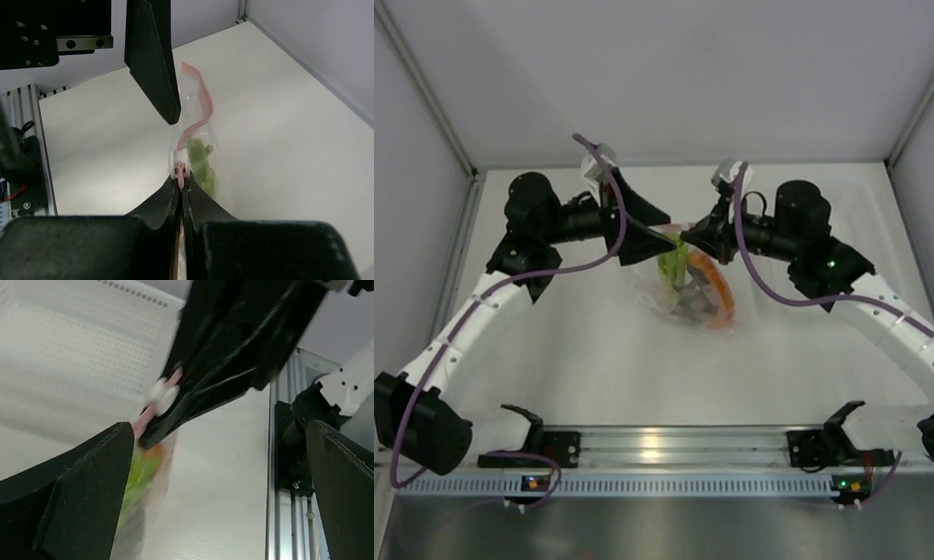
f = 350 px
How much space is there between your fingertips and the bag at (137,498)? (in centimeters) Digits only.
9.3
